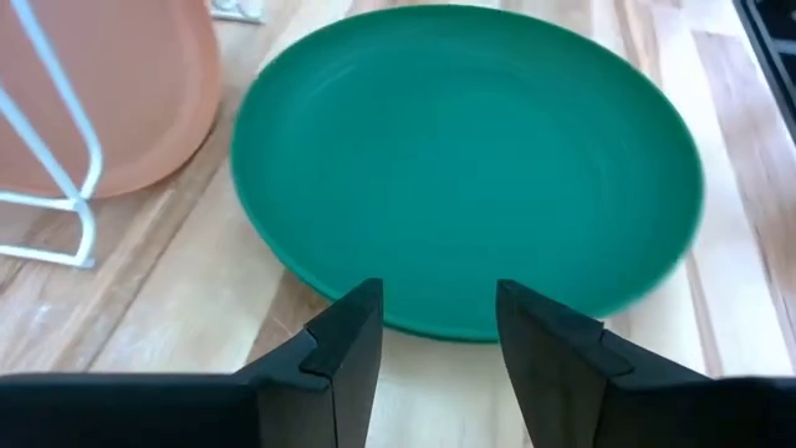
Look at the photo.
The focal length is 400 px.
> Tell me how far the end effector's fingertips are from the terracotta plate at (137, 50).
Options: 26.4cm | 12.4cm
26.4cm
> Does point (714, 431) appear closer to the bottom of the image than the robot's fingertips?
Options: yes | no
yes
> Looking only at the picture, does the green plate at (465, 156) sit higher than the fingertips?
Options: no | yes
yes
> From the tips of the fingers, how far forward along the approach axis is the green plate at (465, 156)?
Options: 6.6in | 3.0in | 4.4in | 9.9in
6.6in
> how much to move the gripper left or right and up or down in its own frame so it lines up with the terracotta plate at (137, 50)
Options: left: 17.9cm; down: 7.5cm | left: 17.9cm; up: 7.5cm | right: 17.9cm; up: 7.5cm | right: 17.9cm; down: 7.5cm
left: 17.9cm; up: 7.5cm
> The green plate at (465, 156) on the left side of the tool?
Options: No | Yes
No
